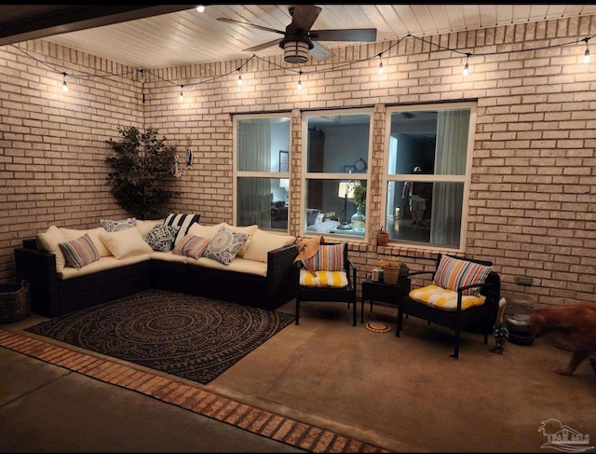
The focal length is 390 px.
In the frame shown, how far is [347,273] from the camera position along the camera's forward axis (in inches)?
170

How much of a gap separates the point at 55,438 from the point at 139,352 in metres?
1.08

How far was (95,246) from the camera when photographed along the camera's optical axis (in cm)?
445

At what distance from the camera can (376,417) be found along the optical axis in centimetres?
239

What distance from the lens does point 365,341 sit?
354 centimetres

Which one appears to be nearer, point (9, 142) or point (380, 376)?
point (380, 376)

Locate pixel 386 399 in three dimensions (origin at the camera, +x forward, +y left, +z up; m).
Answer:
(2.59, -0.59, -1.16)

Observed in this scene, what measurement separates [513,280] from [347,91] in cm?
277

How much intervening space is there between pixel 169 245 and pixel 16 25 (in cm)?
299

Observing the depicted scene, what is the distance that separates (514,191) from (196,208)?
4.12 meters

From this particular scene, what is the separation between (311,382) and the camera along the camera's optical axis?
9.15ft

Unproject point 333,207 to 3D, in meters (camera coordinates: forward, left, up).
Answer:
(5.09, -0.47, 0.26)

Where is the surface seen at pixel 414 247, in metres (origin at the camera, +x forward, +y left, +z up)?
(4.52, -1.37, -0.24)

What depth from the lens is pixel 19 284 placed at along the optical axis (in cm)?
401

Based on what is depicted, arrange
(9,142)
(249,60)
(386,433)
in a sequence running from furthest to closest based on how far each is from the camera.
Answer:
(249,60) → (9,142) → (386,433)

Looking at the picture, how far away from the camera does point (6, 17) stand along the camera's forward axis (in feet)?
8.16

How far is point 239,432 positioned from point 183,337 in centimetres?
146

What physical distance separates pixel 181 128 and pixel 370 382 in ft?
14.8

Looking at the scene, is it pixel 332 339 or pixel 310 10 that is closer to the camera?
pixel 310 10

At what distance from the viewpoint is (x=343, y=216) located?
5.05 metres

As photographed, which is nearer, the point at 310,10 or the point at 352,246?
the point at 310,10

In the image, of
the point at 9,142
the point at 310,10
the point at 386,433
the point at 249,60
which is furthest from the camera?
the point at 249,60

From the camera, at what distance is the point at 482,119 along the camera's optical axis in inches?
157
